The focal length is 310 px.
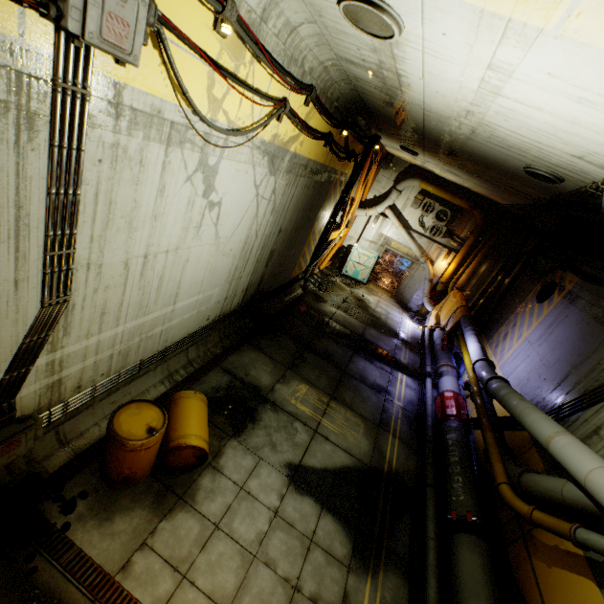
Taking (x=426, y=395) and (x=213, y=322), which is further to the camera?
(x=426, y=395)

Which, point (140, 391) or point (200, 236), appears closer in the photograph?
point (200, 236)

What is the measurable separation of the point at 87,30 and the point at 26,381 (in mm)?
3910

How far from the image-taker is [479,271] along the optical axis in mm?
16387

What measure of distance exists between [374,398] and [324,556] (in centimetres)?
493

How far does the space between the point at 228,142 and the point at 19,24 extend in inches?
112

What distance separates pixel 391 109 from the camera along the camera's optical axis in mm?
7489

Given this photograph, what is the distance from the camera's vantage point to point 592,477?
13.6 feet

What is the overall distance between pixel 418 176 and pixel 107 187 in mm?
16454

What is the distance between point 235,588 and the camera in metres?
4.39

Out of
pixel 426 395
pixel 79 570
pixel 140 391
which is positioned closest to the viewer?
pixel 79 570

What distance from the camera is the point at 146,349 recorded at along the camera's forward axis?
234 inches

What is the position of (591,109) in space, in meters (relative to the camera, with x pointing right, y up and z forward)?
(3.20, 2.13, 3.38)

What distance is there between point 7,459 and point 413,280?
60.1ft

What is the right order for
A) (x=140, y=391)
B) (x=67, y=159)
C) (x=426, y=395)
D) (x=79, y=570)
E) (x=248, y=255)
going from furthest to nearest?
(x=426, y=395), (x=248, y=255), (x=140, y=391), (x=79, y=570), (x=67, y=159)

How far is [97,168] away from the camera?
328 cm

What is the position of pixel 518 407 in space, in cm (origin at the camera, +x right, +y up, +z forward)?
(454, -220, 641)

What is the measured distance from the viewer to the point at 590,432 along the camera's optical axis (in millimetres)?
6020

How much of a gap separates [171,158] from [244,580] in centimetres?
609

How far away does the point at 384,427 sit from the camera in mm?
8608

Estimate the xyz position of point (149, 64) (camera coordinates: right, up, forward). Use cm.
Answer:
(-158, 247, 319)

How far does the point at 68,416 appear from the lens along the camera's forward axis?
494 centimetres

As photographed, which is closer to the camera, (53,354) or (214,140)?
(53,354)
